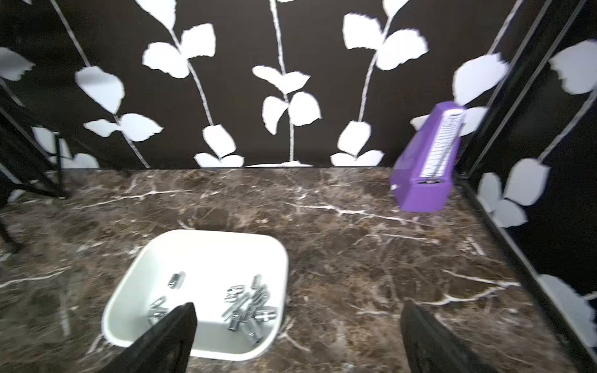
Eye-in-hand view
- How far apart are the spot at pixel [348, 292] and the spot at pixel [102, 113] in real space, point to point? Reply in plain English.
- 65.0cm or so.
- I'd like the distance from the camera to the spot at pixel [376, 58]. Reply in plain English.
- Close to 40.5cm.
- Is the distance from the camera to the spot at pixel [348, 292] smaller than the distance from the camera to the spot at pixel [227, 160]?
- Yes
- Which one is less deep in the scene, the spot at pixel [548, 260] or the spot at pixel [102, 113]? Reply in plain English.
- The spot at pixel [548, 260] is closer.
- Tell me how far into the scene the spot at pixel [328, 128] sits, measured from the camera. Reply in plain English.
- The spot at pixel [328, 128] sits about 50.8cm away.
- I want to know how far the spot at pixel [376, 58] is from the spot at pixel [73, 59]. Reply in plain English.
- They're about 59.3cm apart.
